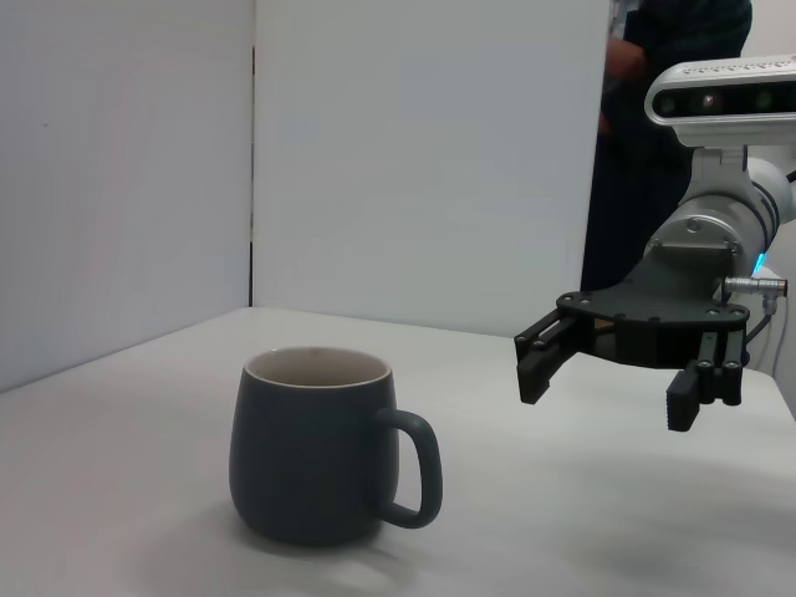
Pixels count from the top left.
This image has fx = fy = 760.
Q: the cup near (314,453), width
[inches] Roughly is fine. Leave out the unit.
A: 4
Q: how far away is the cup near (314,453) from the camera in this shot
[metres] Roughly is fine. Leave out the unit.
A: 0.38
